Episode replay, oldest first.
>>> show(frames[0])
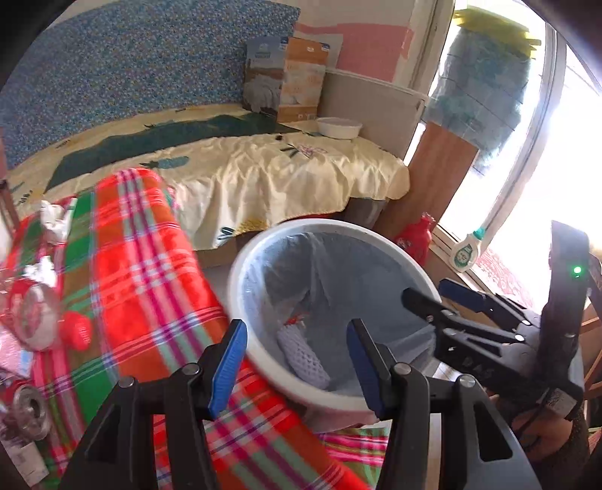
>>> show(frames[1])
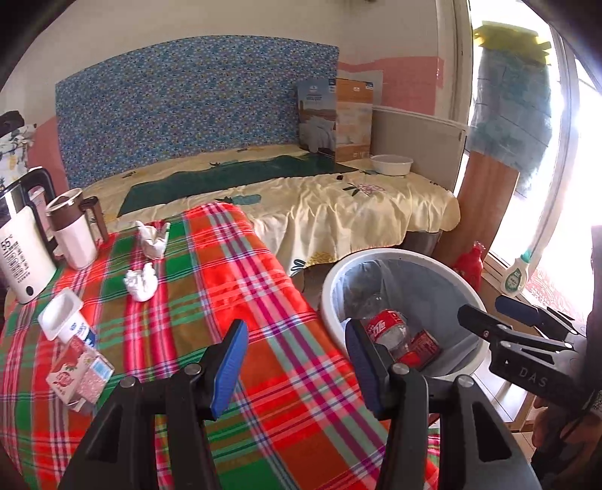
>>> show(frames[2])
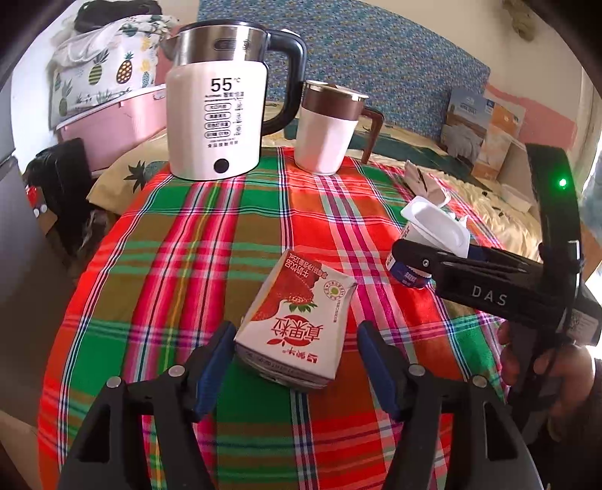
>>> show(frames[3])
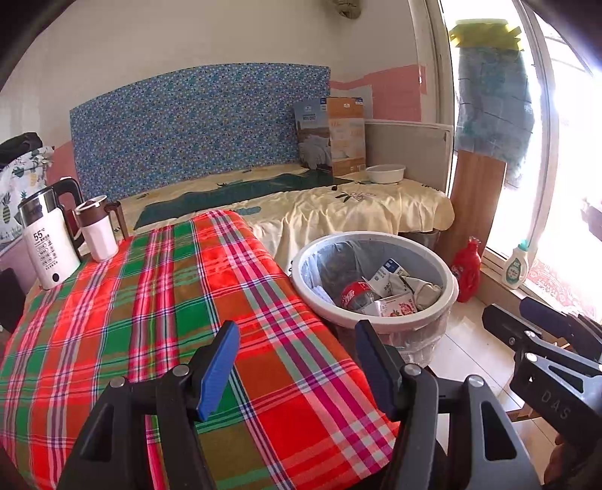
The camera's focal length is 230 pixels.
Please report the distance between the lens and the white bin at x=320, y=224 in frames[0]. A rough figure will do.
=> The camera sees the white bin at x=320, y=224 in frames[0] at a depth of 31 cm.
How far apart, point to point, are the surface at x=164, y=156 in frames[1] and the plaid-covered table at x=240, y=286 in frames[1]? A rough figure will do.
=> As the crow flies, the surface at x=164, y=156 in frames[1] to the plaid-covered table at x=240, y=286 in frames[1] is 134 cm.
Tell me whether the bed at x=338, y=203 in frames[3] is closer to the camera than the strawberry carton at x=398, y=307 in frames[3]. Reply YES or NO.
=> NO
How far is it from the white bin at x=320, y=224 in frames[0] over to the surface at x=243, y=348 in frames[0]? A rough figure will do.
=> The straight-line distance between the white bin at x=320, y=224 in frames[0] and the surface at x=243, y=348 in frames[0] is 22 cm.
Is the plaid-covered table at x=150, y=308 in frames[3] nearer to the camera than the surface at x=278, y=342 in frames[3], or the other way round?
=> Of the surface at x=278, y=342 in frames[3] and the plaid-covered table at x=150, y=308 in frames[3], the lower depth value goes to the surface at x=278, y=342 in frames[3].
